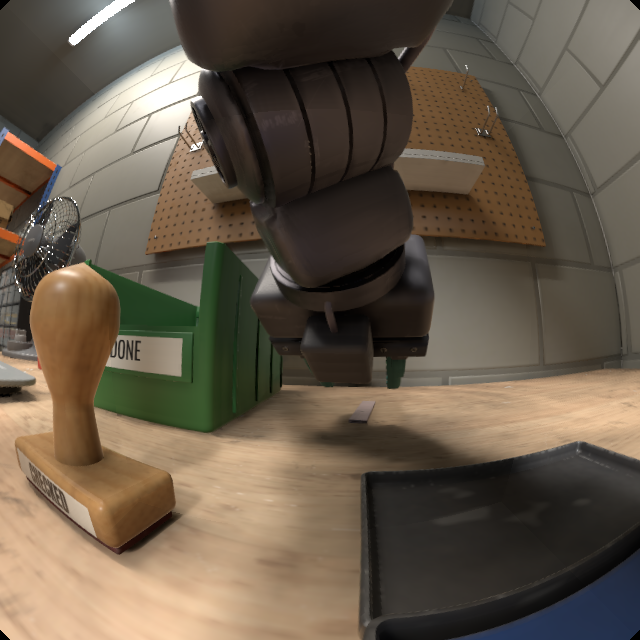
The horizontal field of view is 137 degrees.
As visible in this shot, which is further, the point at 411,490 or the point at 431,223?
the point at 431,223

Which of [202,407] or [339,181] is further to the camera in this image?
[202,407]

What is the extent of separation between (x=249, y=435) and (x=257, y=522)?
97mm

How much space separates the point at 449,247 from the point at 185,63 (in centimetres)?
139.5

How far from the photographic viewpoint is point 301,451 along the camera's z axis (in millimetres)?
134

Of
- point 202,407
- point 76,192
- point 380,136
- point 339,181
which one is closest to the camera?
point 380,136

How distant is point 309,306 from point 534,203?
62.4cm

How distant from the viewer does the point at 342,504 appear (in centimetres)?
7.8

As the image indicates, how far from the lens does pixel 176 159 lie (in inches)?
22.21

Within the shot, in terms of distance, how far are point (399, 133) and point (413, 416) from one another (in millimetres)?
210

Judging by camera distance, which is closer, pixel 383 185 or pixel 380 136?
pixel 380 136

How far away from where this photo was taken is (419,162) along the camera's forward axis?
0.378m

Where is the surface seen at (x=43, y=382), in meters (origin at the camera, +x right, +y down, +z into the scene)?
(-0.325, 0.073, 0.188)

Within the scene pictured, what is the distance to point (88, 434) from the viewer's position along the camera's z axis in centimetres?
5.2

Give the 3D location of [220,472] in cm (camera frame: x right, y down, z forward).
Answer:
(-4.3, 6.6, 9.8)

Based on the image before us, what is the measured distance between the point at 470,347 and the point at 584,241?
1.503ft

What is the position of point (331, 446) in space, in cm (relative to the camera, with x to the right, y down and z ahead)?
(0.7, 7.3, 14.4)

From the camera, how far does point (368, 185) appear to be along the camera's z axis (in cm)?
9.5

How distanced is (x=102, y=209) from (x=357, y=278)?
0.950m

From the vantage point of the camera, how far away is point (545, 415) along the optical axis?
0.506 feet

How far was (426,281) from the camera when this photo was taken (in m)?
0.118

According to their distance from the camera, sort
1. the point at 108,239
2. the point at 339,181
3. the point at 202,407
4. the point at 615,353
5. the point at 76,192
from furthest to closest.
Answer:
the point at 76,192 → the point at 108,239 → the point at 615,353 → the point at 202,407 → the point at 339,181

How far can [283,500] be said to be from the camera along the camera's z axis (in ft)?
0.263
